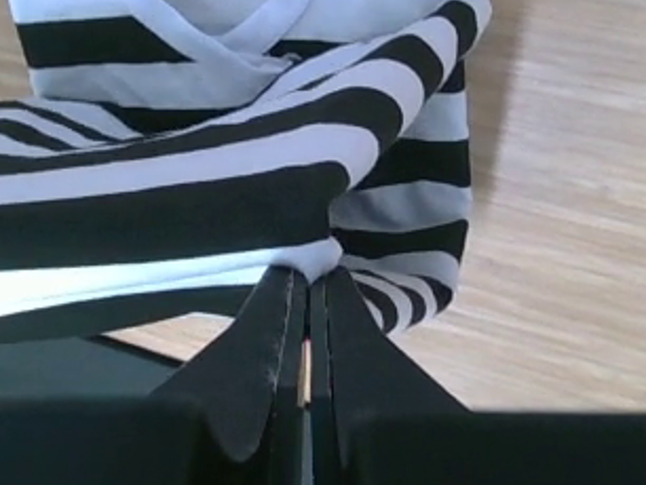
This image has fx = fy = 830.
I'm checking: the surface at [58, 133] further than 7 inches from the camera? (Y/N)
Y
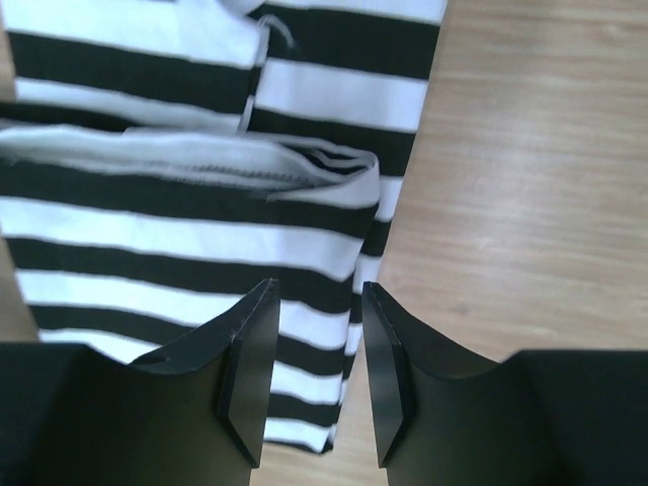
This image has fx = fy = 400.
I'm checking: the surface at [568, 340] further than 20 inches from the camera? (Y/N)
N
